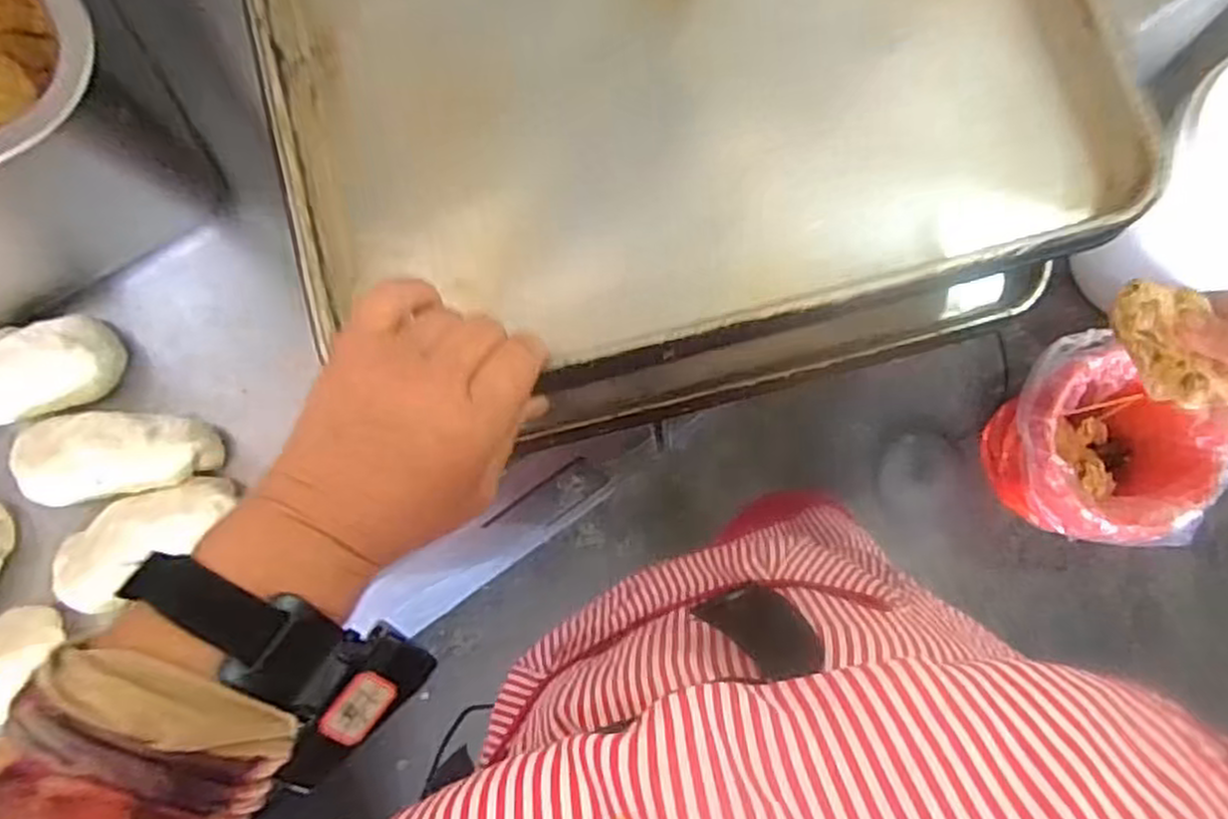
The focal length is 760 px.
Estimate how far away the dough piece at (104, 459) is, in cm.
45.9
